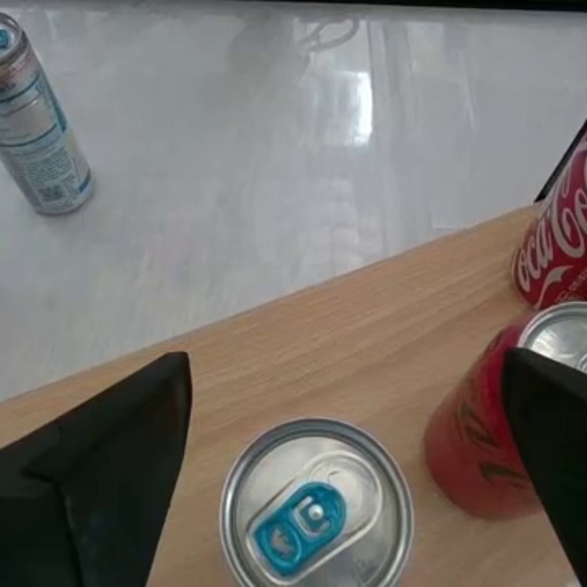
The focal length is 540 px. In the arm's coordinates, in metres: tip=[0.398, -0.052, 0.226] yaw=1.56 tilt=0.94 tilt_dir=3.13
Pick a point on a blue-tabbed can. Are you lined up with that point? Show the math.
Blue-tabbed can: at (315, 506)
Going straight down, the gripper lands at: (332, 448)
Offset right in the image ≈ -0.005 m
Offset up in the image ≈ -0.014 m
Image right, in the arm's axes = (cos(yaw), sin(yaw)) = (cos(1.56), sin(1.56)) = (0.011, 1.000)
Image up, in the arm's axes = (-sin(yaw), cos(yaw)) = (-1.000, 0.011)
Move = offset right × image right + offset up × image up = -0.005 × (0.011, 1.000) + (-0.014) × (-1.000, 0.011) = (0.014, -0.005) m
Goal = tip + move = (0.398, -0.052) + (0.014, -0.005) = (0.412, -0.057) m
Length of the move = √(0.014² + (-0.005)²) = 0.015 m
Lined up (within 0.02 m)? 0.015 < 0.02, so yes
